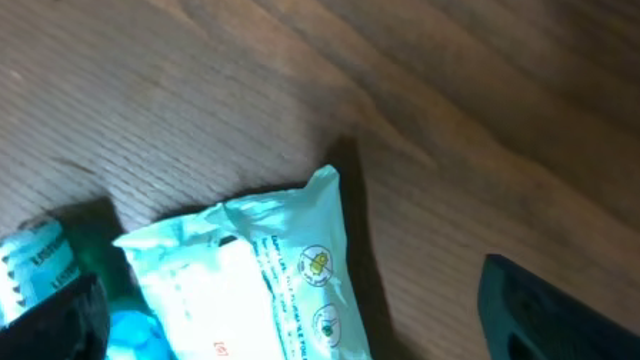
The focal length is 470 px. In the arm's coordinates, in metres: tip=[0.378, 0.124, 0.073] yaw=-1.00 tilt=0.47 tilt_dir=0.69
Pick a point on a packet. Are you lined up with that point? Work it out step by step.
Packet: at (237, 265)
Going straight down, the gripper lands at: (290, 250)
Error right in the image ≈ -0.018 m
Error up in the image ≈ -0.005 m
Image right, in the arm's axes = (cos(yaw), sin(yaw)) = (cos(-1.00), sin(-1.00)) = (0.540, -0.841)
Image up, in the arm's axes = (-sin(yaw), cos(yaw)) = (0.841, 0.540)
Move = error right × image right + error up × image up = -0.018 × (0.540, -0.841) + (-0.005) × (0.841, 0.540) = (-0.014, 0.012) m
Target = tip + move = (0.378, 0.124) + (-0.014, 0.012) = (0.364, 0.136) m
Length of the move = √((-0.014)² + 0.012²) = 0.018 m
Lined up (within 0.02 m)? 0.018 < 0.02, so yes
